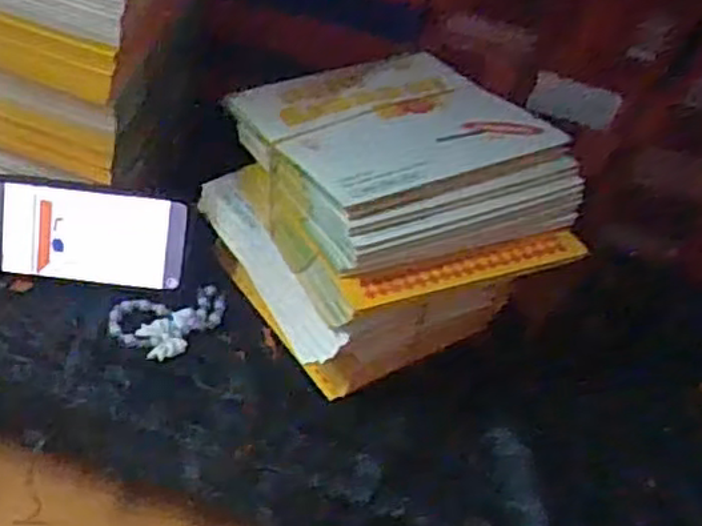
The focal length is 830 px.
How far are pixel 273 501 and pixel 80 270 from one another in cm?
22.8

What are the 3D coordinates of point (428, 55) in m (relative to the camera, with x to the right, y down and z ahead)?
(0.055, -0.156, 0.662)

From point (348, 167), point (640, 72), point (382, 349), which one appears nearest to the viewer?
point (348, 167)

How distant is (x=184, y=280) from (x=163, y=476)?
6.21 inches

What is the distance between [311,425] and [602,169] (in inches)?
13.08

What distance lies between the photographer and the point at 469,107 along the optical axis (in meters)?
0.61

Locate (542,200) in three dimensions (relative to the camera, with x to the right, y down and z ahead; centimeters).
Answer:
(12.0, -3.9, 56.8)

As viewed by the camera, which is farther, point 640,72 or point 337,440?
point 640,72

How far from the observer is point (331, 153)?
0.54 meters

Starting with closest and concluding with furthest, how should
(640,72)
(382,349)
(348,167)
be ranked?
(348,167) < (382,349) < (640,72)

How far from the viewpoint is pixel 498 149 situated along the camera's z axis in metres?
0.56

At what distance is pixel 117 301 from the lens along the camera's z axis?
62.0cm

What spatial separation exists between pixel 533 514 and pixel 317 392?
16.4 centimetres

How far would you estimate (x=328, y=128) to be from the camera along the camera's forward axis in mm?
570

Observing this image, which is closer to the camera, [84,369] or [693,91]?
[84,369]

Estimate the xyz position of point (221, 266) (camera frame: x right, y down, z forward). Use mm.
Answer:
(-104, 3, 662)

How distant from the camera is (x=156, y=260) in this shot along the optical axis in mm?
629

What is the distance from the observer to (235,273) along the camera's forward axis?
2.163 ft

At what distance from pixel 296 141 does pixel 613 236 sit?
0.32 m

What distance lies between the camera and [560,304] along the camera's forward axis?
0.74m

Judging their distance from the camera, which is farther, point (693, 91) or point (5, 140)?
point (693, 91)

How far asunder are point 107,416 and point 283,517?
0.14 m

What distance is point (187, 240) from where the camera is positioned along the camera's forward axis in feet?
2.06
